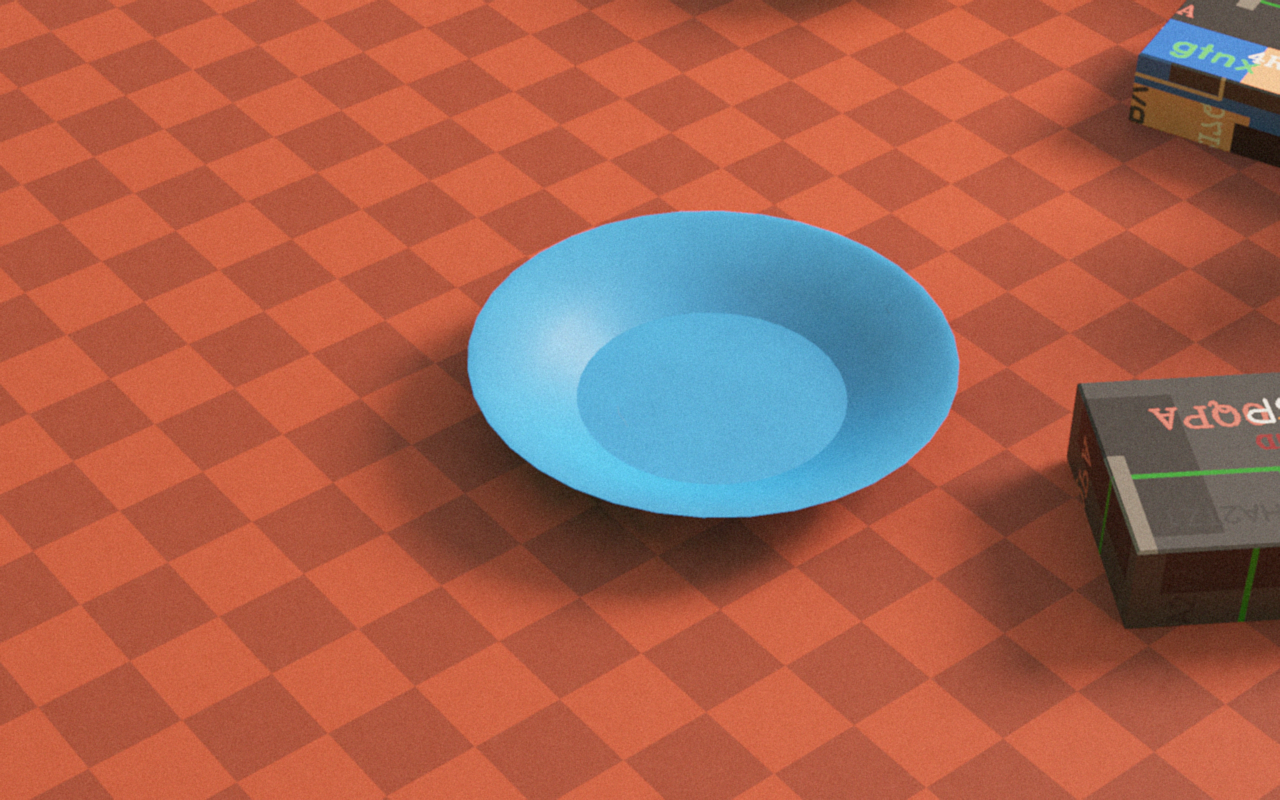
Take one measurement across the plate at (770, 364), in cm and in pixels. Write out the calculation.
Real size ≈ 14.6 cm
Edge pixels: (468, 364), (958, 364)
Size in the image = 958 - 468 = 490 px
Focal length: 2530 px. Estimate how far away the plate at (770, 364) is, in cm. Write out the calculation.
Distance from the camera = focal length × real size / size in the image = 2530 × 14.6 / 490 = 75.4 cm
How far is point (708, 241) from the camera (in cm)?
80.9
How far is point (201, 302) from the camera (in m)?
0.81
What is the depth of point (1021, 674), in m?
0.68
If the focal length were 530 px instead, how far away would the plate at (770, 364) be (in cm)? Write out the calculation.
Distance from the camera = focal length × real size / size in the image = 530 × 14.6 / 490 = 15.8 cm
